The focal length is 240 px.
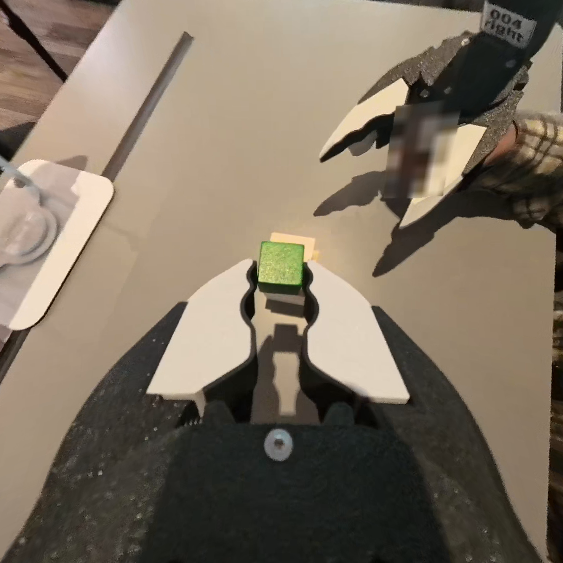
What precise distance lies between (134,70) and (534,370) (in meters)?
0.697

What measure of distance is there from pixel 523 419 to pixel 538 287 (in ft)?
0.471

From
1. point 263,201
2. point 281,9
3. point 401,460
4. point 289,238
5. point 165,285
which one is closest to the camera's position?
point 401,460

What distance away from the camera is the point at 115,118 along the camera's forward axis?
37.8 cm

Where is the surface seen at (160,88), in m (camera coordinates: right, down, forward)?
(-0.199, -0.315, 0.389)

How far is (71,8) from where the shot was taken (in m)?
1.649

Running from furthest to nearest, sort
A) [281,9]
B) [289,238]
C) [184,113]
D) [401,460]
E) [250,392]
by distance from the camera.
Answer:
[281,9] → [184,113] → [250,392] → [289,238] → [401,460]

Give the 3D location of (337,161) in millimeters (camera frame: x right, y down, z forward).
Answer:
(78, -167, 331)

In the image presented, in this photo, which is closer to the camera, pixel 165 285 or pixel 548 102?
pixel 165 285

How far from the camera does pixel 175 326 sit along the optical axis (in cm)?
8.2

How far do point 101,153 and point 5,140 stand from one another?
0.648 metres

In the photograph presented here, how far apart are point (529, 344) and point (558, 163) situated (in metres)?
0.182

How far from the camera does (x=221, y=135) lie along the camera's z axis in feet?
1.166

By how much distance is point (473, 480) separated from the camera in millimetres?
49

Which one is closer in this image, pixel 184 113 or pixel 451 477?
pixel 451 477

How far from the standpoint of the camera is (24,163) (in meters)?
0.360

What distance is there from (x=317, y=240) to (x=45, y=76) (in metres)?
2.301

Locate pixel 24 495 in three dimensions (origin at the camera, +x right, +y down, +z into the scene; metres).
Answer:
(-0.267, 0.223, 0.248)

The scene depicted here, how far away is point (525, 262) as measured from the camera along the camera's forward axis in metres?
0.278

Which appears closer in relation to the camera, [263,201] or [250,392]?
[250,392]

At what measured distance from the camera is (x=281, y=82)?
1.231 ft

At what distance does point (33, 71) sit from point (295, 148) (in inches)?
90.05

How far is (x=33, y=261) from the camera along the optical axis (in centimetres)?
31.6
